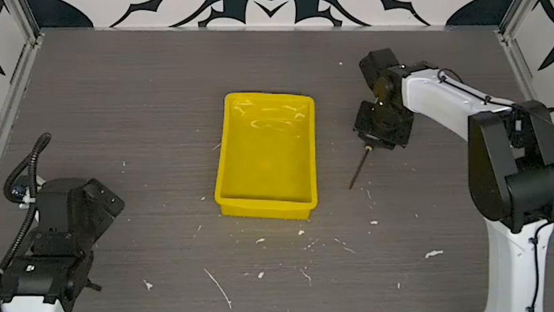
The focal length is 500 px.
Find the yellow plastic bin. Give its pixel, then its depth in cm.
(265, 169), 99.2 cm
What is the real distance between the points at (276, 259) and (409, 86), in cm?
38.3
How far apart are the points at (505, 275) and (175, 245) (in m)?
0.530
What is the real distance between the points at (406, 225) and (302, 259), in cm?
20.4
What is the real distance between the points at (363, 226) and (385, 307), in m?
0.140
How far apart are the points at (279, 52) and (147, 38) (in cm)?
32.8
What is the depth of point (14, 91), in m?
1.191
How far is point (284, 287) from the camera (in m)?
0.854
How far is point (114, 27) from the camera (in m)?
1.271
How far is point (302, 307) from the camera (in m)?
0.835
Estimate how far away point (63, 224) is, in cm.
62.4
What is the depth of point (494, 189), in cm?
57.2
